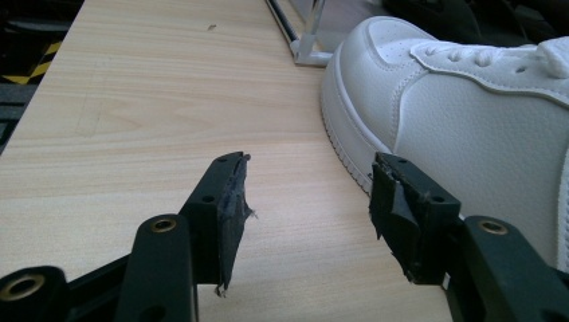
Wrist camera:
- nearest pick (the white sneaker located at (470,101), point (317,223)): The white sneaker located at (470,101)
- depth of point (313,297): 12.4 centimetres
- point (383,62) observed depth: 17.3 centimetres
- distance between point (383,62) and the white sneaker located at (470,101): 6.1 centimetres
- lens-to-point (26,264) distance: 11.0 centimetres
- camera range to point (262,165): 17.0 centimetres
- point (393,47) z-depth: 18.4 centimetres
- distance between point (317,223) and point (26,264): 12.2 centimetres
